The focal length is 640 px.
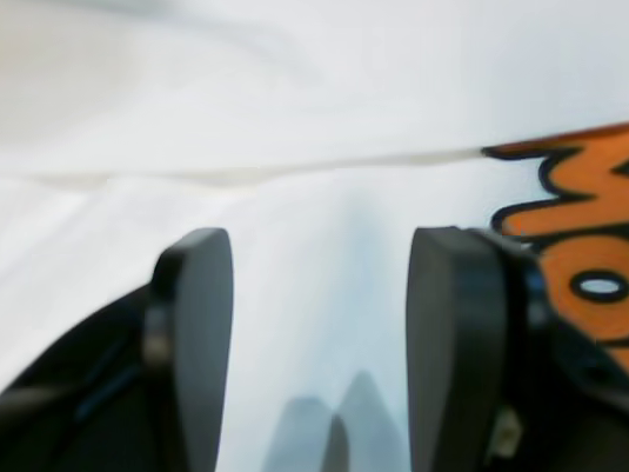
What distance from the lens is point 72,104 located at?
0.213 m

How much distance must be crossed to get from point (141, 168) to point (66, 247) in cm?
3.4

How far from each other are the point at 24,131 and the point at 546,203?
166 mm

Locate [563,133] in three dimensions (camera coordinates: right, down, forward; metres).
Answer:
(0.082, -0.033, 0.211)

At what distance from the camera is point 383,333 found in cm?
18.2

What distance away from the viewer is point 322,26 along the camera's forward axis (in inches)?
9.17

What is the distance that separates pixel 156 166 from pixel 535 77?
0.130m

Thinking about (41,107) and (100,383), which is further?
(41,107)

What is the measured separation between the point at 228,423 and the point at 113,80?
11.7 cm

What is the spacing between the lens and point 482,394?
84 mm

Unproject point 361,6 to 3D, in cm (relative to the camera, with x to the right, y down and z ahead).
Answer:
(1.7, -8.1, 23.7)

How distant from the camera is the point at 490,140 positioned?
0.210 m

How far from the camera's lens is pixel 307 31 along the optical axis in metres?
0.232

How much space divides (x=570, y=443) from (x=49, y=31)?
0.672ft

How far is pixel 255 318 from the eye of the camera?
0.610 feet

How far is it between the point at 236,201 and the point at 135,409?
0.406ft

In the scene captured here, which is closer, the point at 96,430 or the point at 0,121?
the point at 96,430

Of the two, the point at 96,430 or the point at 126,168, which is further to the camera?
the point at 126,168

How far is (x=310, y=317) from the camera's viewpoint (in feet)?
0.608

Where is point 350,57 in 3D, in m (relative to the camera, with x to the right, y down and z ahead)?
(0.013, -0.060, 0.226)

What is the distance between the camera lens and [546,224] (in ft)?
0.644
